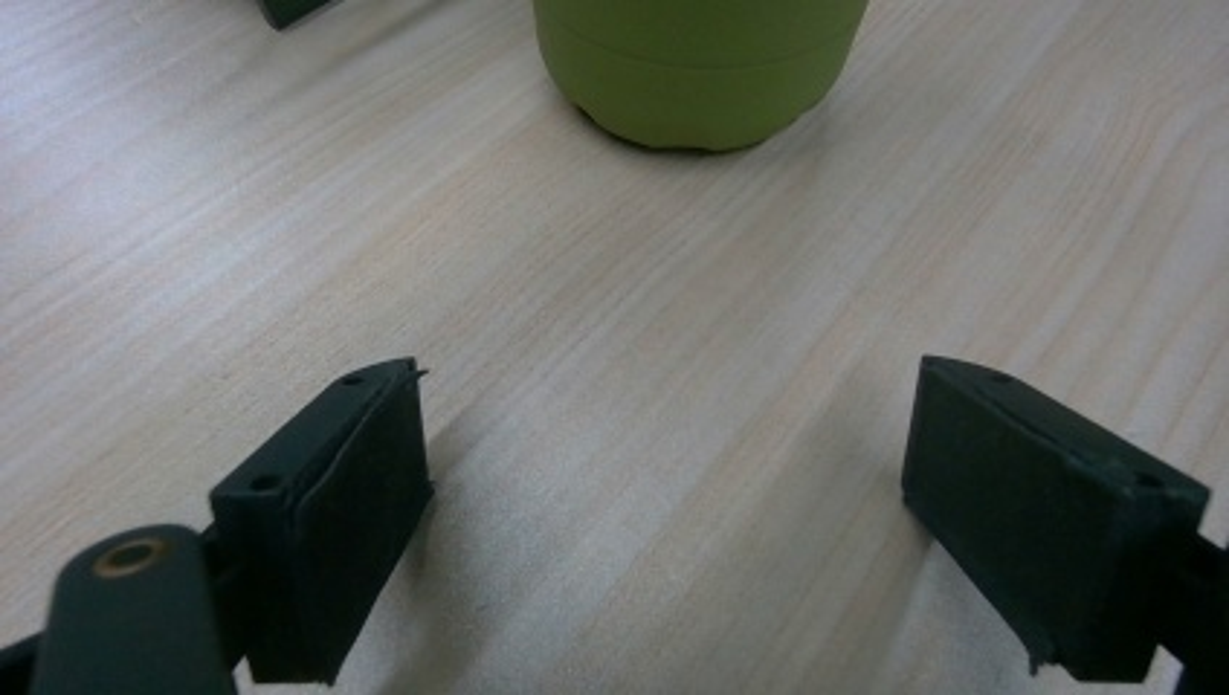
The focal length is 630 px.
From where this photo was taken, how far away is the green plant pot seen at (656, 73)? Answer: It's roughly 12.0 centimetres from the lens.
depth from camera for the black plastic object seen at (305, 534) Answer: Somewhere near 6.9 centimetres.
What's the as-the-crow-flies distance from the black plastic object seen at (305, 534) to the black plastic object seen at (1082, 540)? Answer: Close to 8.6 centimetres.
